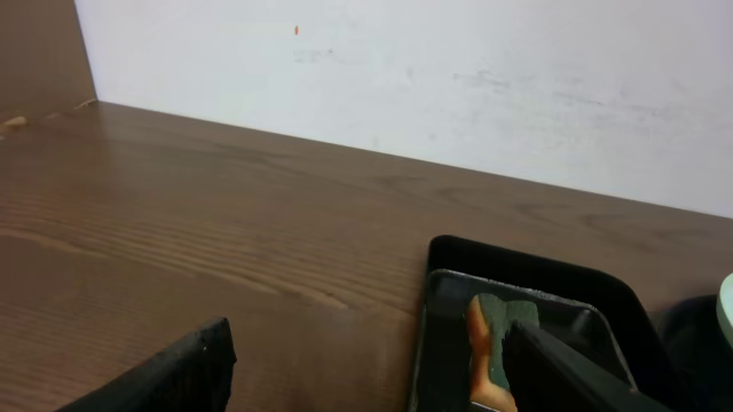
The spot at pixel (401,311) and the spot at pixel (204,64) differ in depth, and the closer of them is the spot at pixel (401,311).
The spot at pixel (401,311) lies at a distance from the spot at pixel (688,89) of about 50.9 cm.
From the lens, the spot at pixel (266,204) is about 43.8 cm away.
The vector from the spot at pixel (417,156) to the spot at pixel (143,269) has a length of 41.7 cm.
The spot at pixel (688,89) and the spot at pixel (201,314) differ in depth, and the closer of them is the spot at pixel (201,314).
The estimated depth of the spot at pixel (143,269) from the camera is 32.5 cm.
The camera depth at the spot at pixel (417,156) is 60.5 cm.
